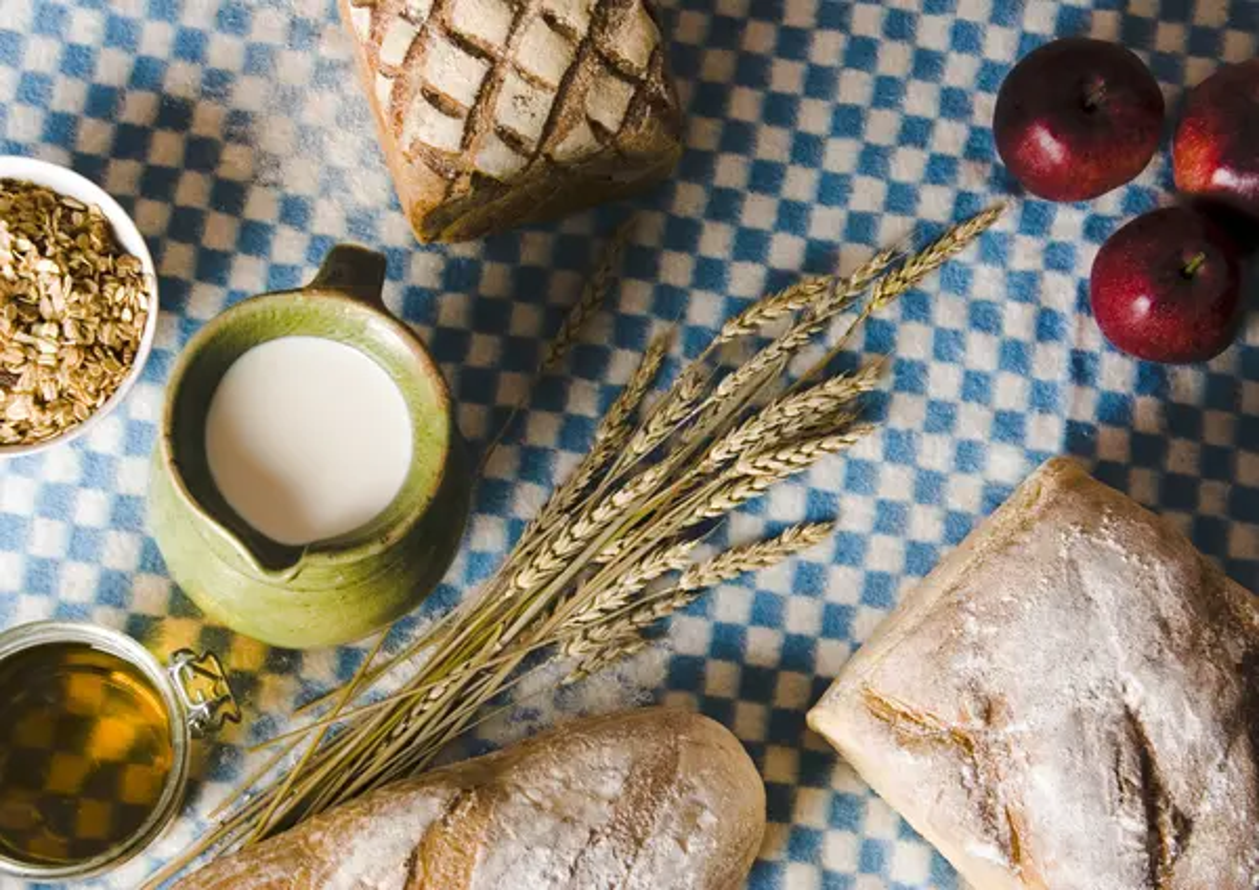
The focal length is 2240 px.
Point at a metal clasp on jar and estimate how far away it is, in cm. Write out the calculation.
Position in the image: (202, 691)
Edges: (183, 649), (219, 729)
Size in the image = sqrt((219 - 183)^2 + (729 - 649)^2) = 88 px
True size: about 3.7 cm
Depth = focal length * true size / size in the image = 2240 * 3.7 / 88 = 94.2 cm
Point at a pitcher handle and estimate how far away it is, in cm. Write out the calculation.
Position in the image: (353, 273)
Edges: (322, 265), (382, 282)
Size in the image = sqrt((382 - 322)^2 + (282 - 265)^2) = 62 px
True size: about 2.6 cm
Depth = focal length * true size / size in the image = 2240 * 2.6 / 62 = 93.9 cm
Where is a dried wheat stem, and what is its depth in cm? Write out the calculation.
Position in the image: (569, 328)
Edges: (479, 473), (634, 219)
Size in the image = sqrt((634 - 479)^2 + (473 - 219)^2) = 298 px
True size: about 13.4 cm
Depth = focal length * true size / size in the image = 2240 * 13.4 / 298 = 100.7 cm
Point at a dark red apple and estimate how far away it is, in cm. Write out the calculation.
Position in the image: (1077, 118)
Edges: (1001, 158), (1153, 78)
Size in the image = sqrt((1153 - 1001)^2 + (158 - 78)^2) = 172 px
True size: about 7.5 cm
Depth = focal length * true size / size in the image = 2240 * 7.5 / 172 = 97.7 cm
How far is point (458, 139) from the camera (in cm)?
92.7
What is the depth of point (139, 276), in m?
0.965
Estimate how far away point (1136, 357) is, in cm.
103.3
